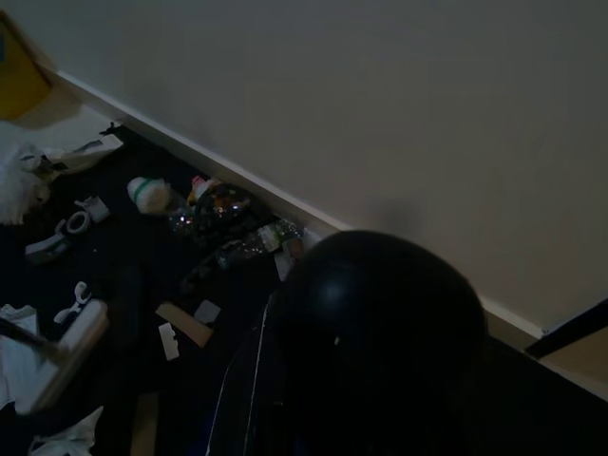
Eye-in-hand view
Operator: I'm trying to figure out if point 441,168 or point 160,140 is closer to the camera. Which?
A. point 441,168
B. point 160,140
Robot: A. point 441,168
Operator: Which one is closer to the lens, point 425,255 or point 173,297, in this image?
A. point 425,255
B. point 173,297
Robot: A. point 425,255
Operator: Can you estimate how far point 173,120 is from point 470,200?
A. 17 centimetres
B. 25 centimetres
C. 59 centimetres
D. 39 centimetres
Robot: C. 59 centimetres
Operator: Depth reading at point 377,266?
A. 8 centimetres
B. 5 centimetres
Robot: A. 8 centimetres
Operator: Is point 173,120 in excess of 200 centimetres from the lens?
A. Yes
B. No
Robot: B. No
Operator: Can you tell how far point 470,200 is from the camera?
A. 9 centimetres
B. 20 centimetres
C. 45 centimetres
Robot: C. 45 centimetres
